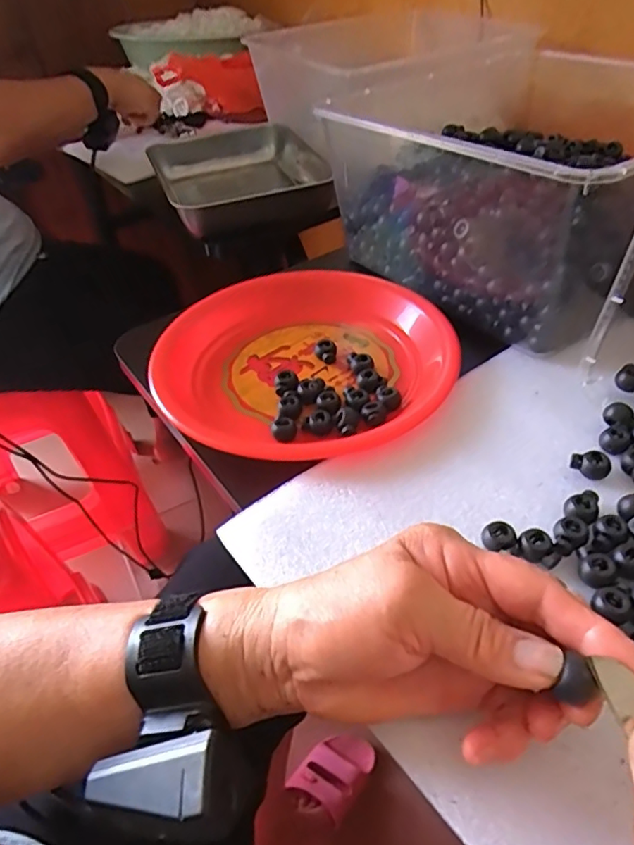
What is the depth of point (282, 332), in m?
0.420
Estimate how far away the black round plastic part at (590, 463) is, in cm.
34.2
